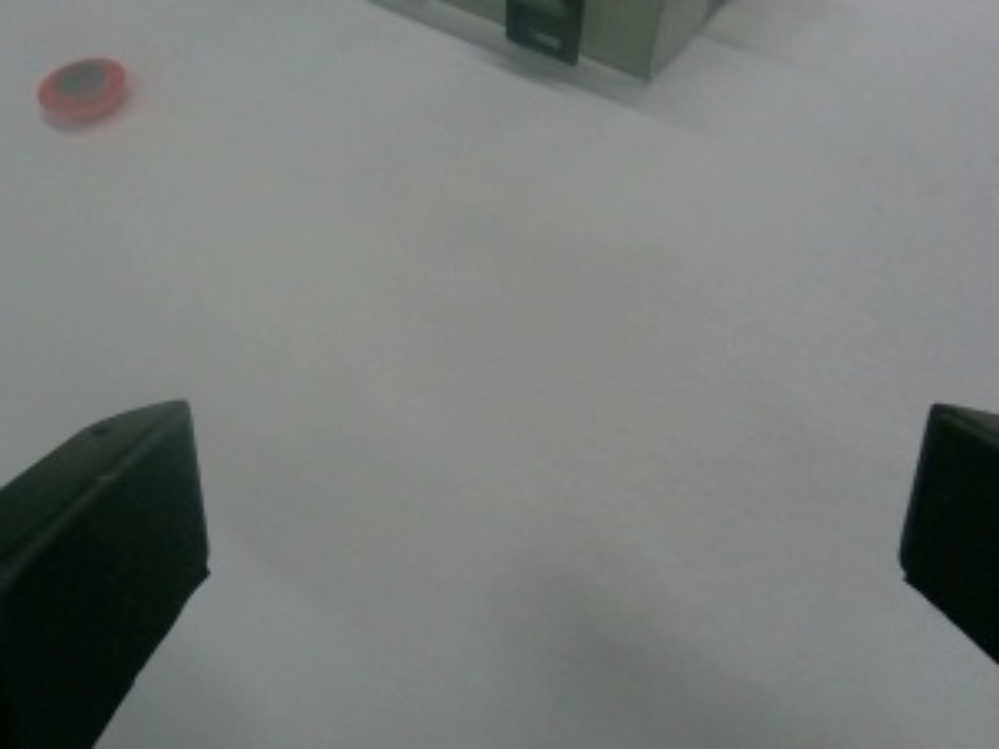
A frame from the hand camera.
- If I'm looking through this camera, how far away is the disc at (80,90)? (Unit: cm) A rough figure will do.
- 24 cm, roughly.
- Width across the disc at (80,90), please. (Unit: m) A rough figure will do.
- Probably around 0.03 m.
